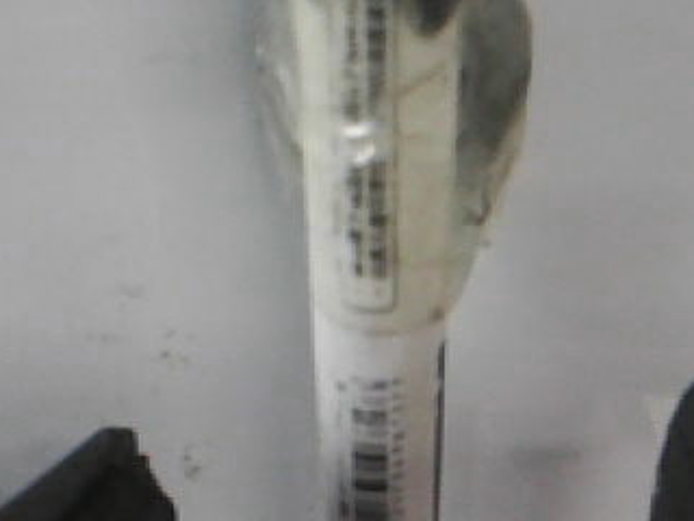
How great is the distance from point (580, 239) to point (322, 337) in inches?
1.54

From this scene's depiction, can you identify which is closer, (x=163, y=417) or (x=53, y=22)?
(x=53, y=22)

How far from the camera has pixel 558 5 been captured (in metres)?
0.119

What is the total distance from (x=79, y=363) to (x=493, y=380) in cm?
5.5

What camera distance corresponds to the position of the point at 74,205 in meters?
0.130

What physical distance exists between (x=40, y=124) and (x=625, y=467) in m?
0.091

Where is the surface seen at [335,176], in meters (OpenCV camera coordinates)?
(-0.001, -0.008, 0.102)

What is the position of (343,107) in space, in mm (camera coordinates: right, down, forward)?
(0, -14, 98)

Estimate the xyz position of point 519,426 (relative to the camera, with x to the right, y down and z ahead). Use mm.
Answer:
(24, 23, 146)

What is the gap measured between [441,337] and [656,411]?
4.6 cm

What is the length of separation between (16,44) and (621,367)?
0.086 meters

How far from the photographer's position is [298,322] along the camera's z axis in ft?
0.453

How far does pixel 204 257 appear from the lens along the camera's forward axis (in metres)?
0.134

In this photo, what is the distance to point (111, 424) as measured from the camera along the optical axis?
5.72 inches

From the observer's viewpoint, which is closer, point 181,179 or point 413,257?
point 413,257

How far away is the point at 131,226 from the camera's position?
13.2 cm

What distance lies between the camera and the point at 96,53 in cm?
12.2

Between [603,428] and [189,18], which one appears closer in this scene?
[189,18]

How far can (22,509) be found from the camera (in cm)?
9.9

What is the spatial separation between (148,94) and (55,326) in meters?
0.034

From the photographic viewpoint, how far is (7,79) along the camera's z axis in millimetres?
123
